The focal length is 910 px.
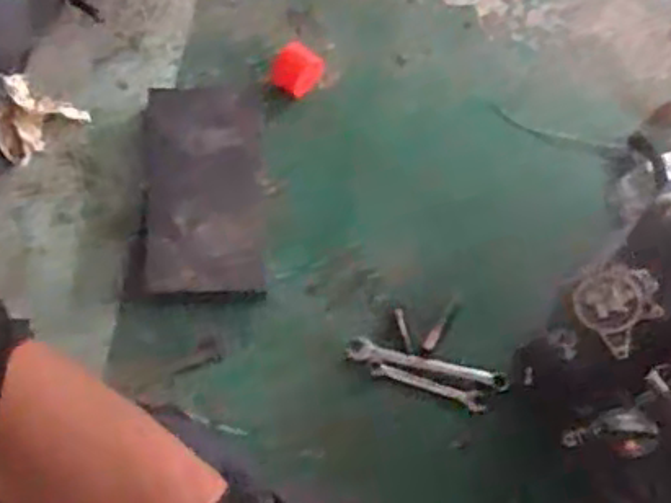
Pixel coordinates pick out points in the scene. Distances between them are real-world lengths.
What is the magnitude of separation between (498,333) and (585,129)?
0.37 metres

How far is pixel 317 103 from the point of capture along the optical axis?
1.31m

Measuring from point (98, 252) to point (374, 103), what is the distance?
17.51 inches

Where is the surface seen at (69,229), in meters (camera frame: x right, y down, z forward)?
(-0.351, -0.029, 1.206)

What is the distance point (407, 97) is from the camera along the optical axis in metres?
1.33

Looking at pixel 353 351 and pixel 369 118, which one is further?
pixel 369 118

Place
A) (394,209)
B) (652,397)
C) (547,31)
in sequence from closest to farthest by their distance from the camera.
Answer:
(652,397) < (394,209) < (547,31)

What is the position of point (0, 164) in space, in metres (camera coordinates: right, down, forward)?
(-0.459, -0.120, 1.254)

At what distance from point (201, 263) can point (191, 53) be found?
13.60 inches

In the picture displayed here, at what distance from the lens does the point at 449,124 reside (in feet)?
4.30

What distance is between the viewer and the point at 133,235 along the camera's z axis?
3.936ft

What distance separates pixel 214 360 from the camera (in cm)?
111.2

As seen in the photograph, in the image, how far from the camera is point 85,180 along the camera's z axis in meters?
1.23

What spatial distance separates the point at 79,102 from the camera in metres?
1.27

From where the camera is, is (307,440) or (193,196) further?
(193,196)

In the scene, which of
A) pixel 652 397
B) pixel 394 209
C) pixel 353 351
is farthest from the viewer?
pixel 394 209

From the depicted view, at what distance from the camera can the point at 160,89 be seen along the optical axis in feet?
4.28

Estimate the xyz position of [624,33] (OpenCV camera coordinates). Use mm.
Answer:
(447, -337, 1396)

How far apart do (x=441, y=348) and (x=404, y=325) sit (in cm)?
5.6

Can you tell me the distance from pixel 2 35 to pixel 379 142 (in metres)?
0.54

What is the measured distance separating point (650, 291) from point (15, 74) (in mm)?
877

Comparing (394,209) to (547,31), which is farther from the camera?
(547,31)

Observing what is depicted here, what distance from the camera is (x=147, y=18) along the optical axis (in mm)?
1301
